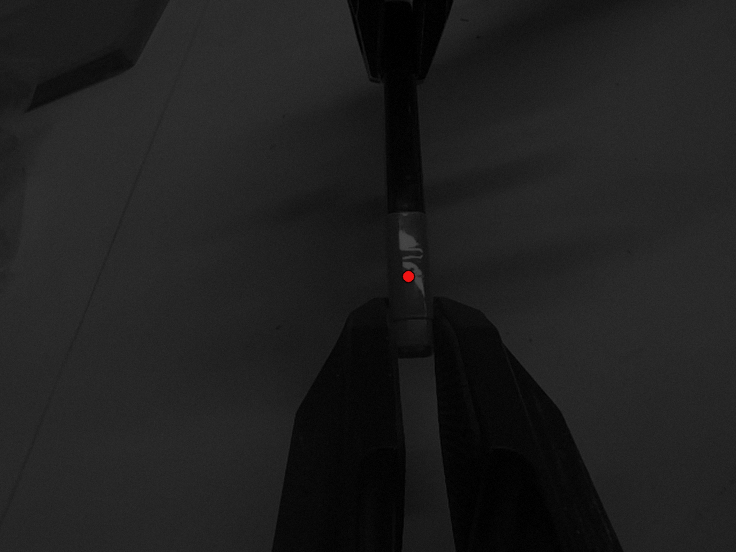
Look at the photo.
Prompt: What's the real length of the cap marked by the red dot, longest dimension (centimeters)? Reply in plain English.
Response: Measured along its longest side, the cap marked by the red dot is about 3.3 centimetres.

